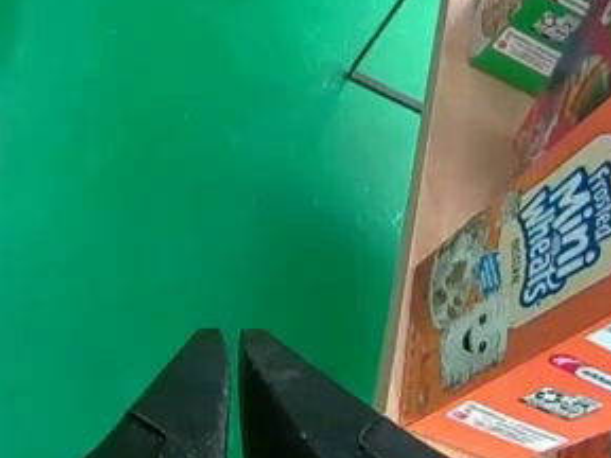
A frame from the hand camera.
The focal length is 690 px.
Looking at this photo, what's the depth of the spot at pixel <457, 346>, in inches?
Roughly 9.1 inches.
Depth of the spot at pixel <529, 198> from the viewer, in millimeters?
Roughly 234 millimeters.
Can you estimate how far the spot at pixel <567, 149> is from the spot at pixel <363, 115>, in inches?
About 13.7 inches.
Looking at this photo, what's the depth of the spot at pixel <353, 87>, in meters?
Somewhere near 0.581 meters.
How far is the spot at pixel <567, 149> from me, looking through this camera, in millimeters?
Its depth is about 228 millimeters.
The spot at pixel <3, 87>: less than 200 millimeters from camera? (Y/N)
N.
